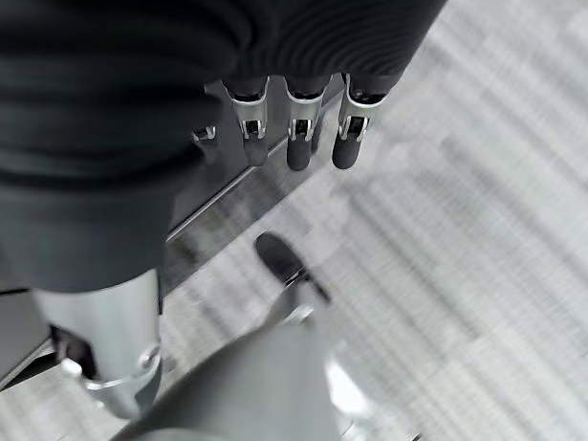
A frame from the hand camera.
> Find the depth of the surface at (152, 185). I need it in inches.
2.4 in
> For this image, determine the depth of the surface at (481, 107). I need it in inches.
23.4 in
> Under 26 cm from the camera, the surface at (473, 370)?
nope
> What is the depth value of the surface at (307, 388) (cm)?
16.8 cm
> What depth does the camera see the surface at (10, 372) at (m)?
0.338 m
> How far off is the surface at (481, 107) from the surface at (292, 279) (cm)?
47.3 cm
